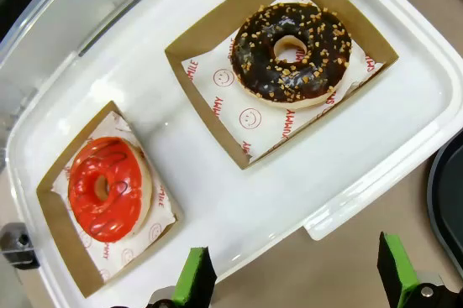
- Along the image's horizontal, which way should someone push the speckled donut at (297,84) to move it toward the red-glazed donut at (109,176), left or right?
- Left.
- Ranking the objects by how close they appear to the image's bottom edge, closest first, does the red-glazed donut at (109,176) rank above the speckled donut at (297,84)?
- Yes.
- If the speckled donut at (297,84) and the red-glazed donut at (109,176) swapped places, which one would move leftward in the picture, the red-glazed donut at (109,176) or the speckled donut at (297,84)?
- The speckled donut.
